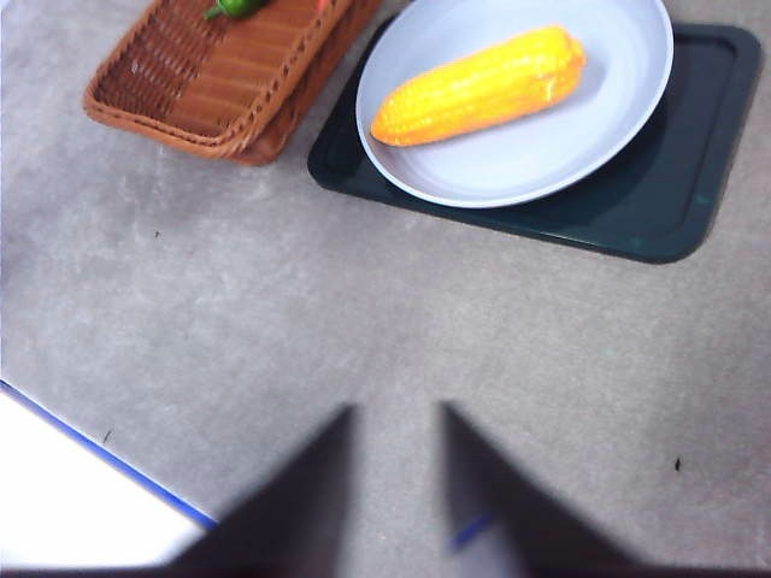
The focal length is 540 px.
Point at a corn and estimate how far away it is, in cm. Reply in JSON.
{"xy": [528, 72], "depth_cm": 31.1}
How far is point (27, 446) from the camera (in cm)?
40.5
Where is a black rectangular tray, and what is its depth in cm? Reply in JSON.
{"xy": [646, 207], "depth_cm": 30.4}
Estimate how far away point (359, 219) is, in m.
0.38
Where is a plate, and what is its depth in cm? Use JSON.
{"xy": [518, 161], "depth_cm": 34.0}
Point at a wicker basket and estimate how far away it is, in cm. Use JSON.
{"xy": [221, 87], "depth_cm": 49.3}
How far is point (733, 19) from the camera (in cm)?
33.5
